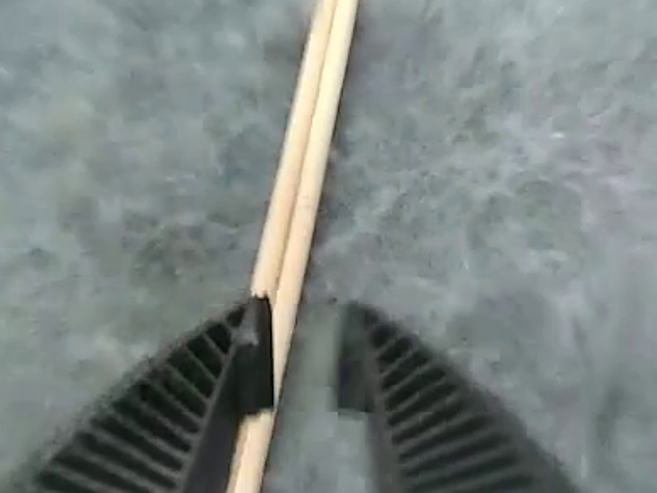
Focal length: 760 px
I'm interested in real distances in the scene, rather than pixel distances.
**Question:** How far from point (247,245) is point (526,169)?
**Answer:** 0.071 m

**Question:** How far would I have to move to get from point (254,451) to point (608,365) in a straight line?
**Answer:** 0.081 m

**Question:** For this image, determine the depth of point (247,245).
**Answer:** 0.186 m

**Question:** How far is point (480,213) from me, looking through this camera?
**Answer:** 0.184 m

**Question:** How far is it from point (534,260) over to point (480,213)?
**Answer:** 0.017 m

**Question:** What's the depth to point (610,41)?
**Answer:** 0.193 m

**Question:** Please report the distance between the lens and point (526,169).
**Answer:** 0.186 m

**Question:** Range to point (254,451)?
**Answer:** 0.168 m

